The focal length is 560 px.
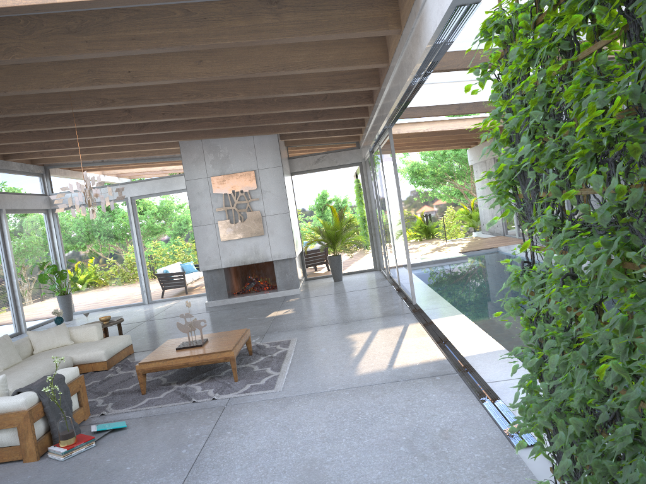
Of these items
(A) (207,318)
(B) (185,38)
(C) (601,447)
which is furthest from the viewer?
(A) (207,318)

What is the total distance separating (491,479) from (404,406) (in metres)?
1.34

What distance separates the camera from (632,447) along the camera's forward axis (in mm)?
1695

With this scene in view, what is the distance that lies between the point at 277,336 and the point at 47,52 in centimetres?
450

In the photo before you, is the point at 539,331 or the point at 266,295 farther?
the point at 266,295

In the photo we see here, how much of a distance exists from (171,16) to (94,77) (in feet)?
5.61

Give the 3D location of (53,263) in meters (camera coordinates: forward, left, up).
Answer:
(13.79, 6.63, -0.52)

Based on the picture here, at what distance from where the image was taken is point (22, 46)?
5061mm

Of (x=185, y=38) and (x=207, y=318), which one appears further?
(x=207, y=318)

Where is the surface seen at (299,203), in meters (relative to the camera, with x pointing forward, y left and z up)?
(13.72, 0.56, 0.95)

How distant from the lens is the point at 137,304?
45.6 feet

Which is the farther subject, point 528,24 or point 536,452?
point 536,452

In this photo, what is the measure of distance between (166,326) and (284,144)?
17.2 feet

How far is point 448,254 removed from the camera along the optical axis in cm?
1463

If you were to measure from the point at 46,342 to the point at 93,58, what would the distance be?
3.89 m

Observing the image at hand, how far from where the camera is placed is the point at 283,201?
11.6m

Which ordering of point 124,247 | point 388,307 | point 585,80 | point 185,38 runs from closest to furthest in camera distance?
point 585,80 → point 185,38 → point 388,307 → point 124,247

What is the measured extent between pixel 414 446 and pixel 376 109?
5.58m

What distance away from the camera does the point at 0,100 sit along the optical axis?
7.44 metres

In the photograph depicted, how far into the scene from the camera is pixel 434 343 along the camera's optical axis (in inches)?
246

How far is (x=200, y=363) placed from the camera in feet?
19.1

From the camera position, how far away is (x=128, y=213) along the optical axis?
13.8 m

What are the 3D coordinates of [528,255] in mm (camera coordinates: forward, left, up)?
(12467, -4590, -302)
